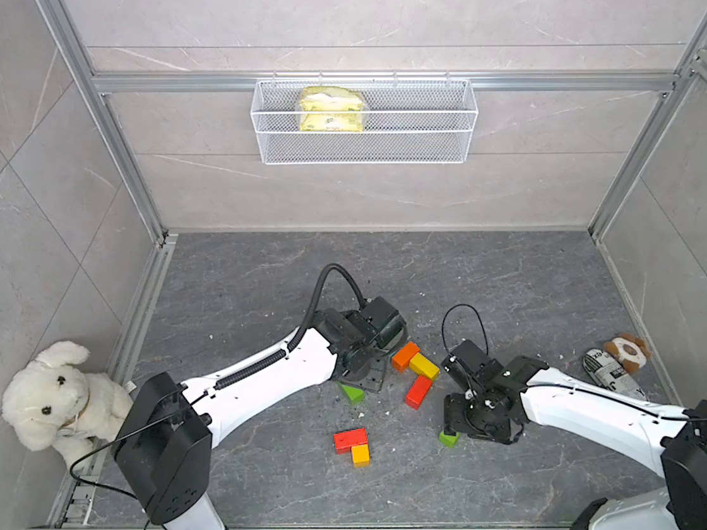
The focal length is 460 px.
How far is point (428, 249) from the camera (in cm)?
119.7
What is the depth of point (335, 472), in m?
0.843
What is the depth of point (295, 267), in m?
1.155
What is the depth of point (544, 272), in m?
1.150
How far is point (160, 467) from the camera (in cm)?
44.0
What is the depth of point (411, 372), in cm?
96.8
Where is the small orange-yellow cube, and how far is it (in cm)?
(361, 455), 83.6 cm
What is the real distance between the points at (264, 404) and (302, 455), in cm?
40.3
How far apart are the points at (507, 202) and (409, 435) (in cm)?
65.9
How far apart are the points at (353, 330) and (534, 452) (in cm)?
50.3
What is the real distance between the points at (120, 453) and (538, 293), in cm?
94.1
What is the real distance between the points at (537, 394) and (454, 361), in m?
0.147
